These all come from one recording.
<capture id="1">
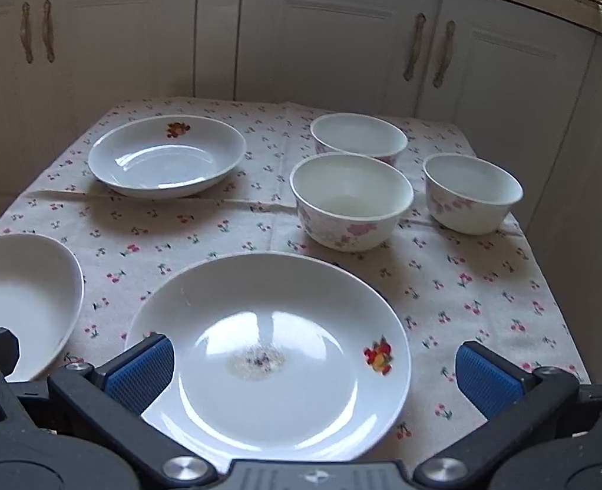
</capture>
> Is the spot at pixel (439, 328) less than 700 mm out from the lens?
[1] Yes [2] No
[1] Yes
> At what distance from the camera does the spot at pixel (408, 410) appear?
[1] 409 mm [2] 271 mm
[2] 271 mm
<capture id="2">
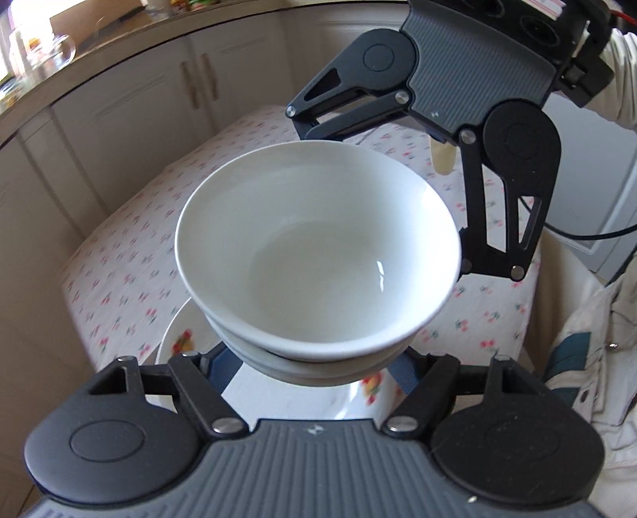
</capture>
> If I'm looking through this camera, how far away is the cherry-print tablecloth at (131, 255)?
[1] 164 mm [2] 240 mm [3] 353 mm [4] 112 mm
[3] 353 mm
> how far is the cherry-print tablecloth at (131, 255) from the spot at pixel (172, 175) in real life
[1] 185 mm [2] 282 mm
[1] 185 mm
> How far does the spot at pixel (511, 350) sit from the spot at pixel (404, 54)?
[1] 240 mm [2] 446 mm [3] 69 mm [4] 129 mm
[1] 240 mm
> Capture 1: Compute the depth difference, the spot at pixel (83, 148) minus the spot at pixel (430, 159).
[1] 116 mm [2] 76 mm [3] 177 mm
[2] 76 mm
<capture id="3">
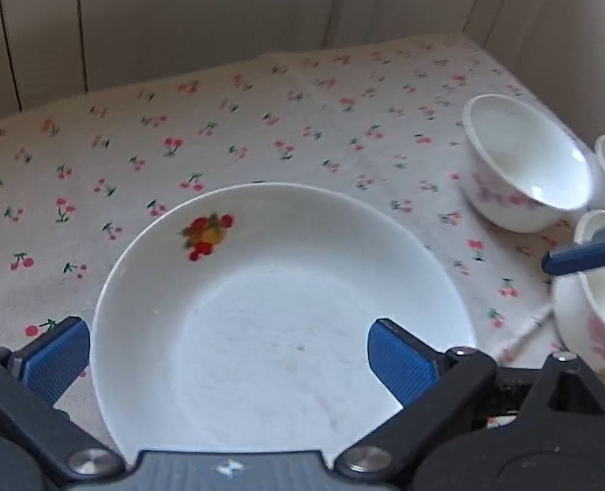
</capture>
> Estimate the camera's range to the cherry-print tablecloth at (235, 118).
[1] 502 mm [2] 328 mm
[2] 328 mm
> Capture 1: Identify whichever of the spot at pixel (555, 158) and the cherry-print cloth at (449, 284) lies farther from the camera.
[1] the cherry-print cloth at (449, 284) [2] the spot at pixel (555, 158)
[2] the spot at pixel (555, 158)
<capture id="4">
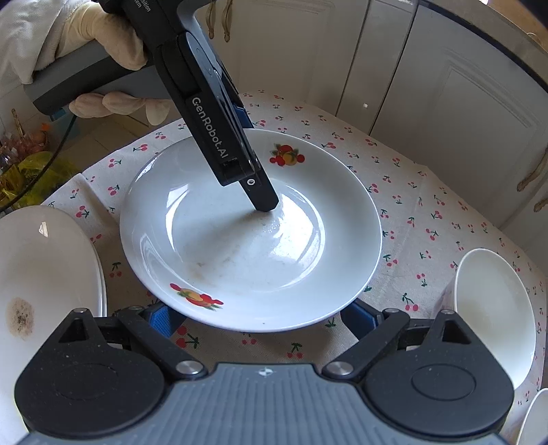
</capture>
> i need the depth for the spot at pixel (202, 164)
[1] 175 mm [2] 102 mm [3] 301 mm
[1] 175 mm
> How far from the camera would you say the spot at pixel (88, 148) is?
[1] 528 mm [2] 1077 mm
[2] 1077 mm
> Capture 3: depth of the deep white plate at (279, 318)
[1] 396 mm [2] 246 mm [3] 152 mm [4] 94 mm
[2] 246 mm
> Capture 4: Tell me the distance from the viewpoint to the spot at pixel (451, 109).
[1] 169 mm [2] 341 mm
[2] 341 mm
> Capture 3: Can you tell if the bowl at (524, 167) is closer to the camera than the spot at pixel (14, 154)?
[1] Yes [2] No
[2] No
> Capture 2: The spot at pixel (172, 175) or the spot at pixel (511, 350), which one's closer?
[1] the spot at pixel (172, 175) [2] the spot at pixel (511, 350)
[2] the spot at pixel (511, 350)
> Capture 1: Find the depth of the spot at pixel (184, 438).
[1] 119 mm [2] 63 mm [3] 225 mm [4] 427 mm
[3] 225 mm
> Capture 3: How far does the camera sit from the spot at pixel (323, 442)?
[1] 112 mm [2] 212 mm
[2] 212 mm
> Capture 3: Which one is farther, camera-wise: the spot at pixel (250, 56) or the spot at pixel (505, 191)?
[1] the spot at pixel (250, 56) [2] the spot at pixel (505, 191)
[1] the spot at pixel (250, 56)
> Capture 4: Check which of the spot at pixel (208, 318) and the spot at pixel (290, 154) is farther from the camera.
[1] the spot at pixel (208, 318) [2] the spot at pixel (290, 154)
[2] the spot at pixel (290, 154)
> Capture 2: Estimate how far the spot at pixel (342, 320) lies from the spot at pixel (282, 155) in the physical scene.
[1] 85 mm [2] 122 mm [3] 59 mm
[1] 85 mm
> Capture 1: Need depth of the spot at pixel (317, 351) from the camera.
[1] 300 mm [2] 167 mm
[1] 300 mm
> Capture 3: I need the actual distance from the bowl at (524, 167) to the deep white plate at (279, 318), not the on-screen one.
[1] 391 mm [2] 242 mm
[2] 242 mm
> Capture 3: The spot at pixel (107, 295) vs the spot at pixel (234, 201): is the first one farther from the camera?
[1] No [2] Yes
[1] No
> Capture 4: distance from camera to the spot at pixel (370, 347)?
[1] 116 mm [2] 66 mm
[2] 66 mm
